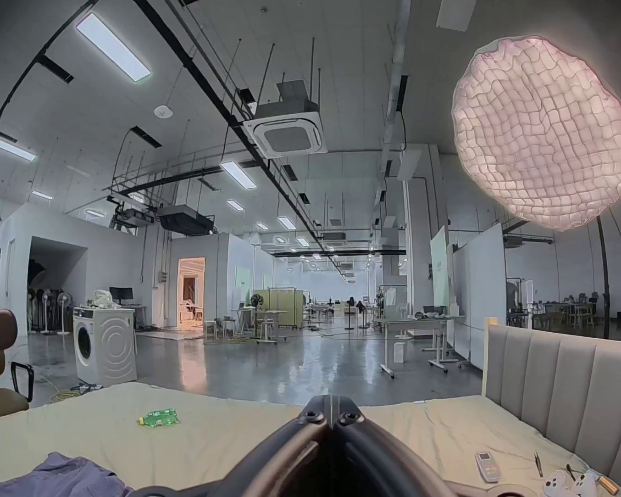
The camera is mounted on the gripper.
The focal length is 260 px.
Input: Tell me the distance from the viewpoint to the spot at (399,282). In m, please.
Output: 7.292 meters
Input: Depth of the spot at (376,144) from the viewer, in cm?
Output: 656.9 centimeters
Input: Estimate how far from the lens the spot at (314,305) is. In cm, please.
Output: 723.3 centimeters
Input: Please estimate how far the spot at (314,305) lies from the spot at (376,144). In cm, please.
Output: 476.8 centimeters
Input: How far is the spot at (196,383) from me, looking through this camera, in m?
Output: 2.711 meters
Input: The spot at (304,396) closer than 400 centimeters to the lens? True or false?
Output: true
